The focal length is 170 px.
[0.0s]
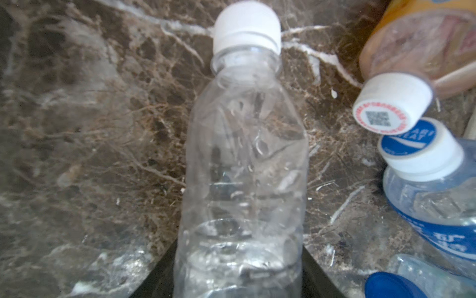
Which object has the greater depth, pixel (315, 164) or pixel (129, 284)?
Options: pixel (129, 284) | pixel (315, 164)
pixel (315, 164)
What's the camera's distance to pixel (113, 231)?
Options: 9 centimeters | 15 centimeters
9 centimeters
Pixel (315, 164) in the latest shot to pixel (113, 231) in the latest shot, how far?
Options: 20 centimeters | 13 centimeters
13 centimeters
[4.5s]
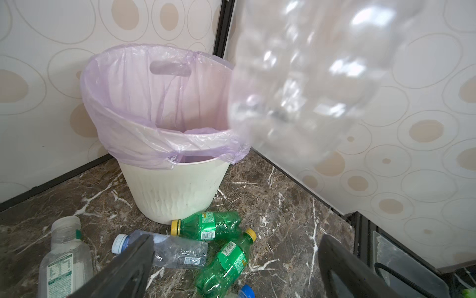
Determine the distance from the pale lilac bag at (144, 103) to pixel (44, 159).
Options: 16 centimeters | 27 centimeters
27 centimeters
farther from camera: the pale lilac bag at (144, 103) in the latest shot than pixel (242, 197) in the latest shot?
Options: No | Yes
No
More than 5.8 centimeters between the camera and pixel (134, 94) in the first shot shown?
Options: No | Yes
Yes
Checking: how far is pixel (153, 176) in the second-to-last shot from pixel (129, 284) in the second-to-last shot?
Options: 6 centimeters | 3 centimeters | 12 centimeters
6 centimeters
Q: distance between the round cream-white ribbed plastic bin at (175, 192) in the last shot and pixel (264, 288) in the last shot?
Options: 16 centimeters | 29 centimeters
29 centimeters
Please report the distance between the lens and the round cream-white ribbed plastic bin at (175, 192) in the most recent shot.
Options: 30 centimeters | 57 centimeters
30 centimeters
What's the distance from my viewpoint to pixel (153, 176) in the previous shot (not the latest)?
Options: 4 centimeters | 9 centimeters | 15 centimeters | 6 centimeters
9 centimeters
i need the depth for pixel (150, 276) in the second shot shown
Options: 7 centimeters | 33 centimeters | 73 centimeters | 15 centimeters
33 centimeters
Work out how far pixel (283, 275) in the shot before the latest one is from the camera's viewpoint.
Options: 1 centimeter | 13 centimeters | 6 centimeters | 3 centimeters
6 centimeters
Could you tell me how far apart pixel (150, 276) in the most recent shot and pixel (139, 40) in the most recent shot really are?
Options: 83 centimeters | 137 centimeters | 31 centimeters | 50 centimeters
50 centimeters
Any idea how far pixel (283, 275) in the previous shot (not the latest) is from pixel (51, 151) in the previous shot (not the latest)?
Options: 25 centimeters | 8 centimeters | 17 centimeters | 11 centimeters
11 centimeters
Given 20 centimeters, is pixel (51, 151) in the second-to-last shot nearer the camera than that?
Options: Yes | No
Yes
